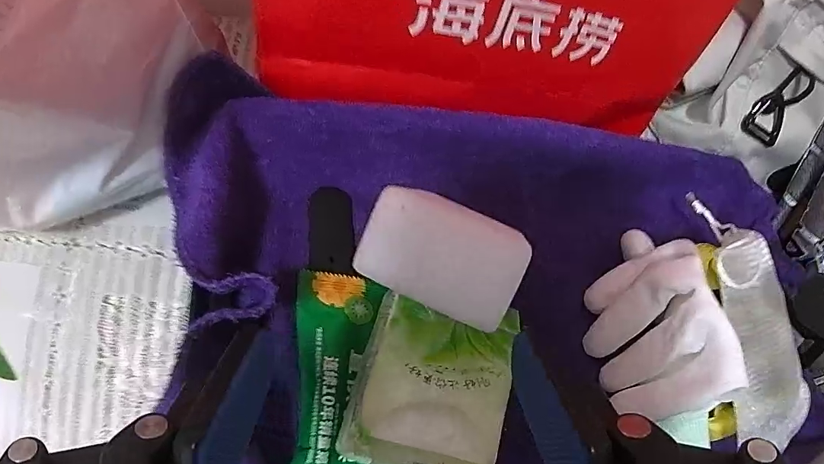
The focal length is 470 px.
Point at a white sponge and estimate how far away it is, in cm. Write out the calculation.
Location: (431, 250)
Edge pixels: (368, 221), (516, 289)
Size in pixels = sqrt((516 - 368)^2 + (289 - 221)^2) = 163 px
Physical size: about 5.0 cm
Depth = focal length * physical size / size in pixels = 470 * 5.0 / 163 = 14.4 cm
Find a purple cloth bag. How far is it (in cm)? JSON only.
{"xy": [249, 157], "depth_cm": 20.6}
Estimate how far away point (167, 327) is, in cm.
18.5
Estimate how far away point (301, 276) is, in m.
0.20
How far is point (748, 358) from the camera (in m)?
0.15
